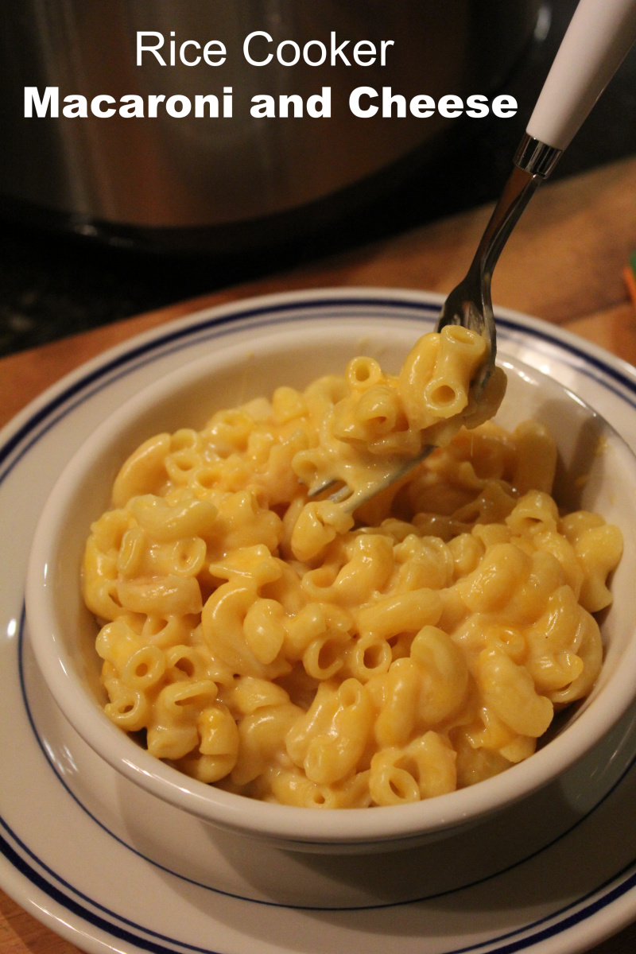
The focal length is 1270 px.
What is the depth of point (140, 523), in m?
0.340
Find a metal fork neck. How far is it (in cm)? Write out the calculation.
Position in the image: (514, 201)
Opposite edges: (479, 276), (543, 142)
Apparent size = sqrt((543 - 479)**2 + (276 - 142)**2) = 148 px
Real size ~ 3.7 cm
Distance = focal length * real size / apparent size = 1270 * 3.7 / 148 = 31.8 cm
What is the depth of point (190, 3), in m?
0.400
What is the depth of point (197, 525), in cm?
33.4
